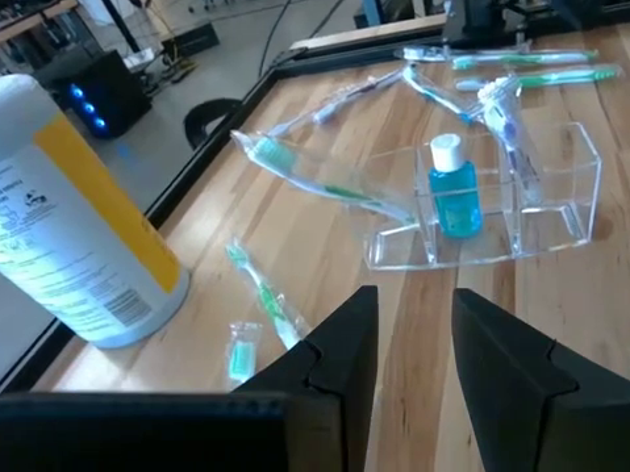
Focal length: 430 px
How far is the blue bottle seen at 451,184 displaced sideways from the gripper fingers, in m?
right 0.049 m

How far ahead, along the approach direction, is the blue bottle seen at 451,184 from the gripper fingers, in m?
~0.232 m

